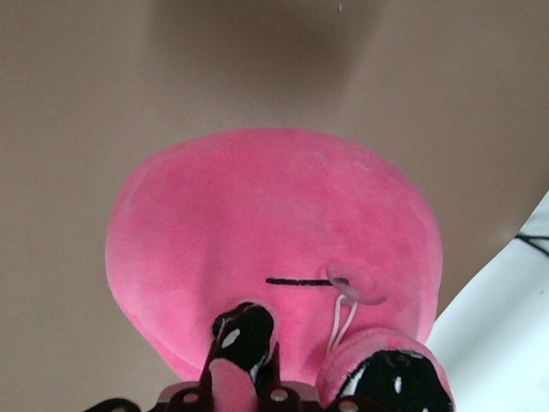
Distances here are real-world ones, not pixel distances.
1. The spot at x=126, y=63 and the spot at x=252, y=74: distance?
About 13.1cm apart.
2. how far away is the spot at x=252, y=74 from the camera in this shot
44.3cm.
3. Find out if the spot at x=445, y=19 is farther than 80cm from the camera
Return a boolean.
False
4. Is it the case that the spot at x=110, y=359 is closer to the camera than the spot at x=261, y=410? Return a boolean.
False
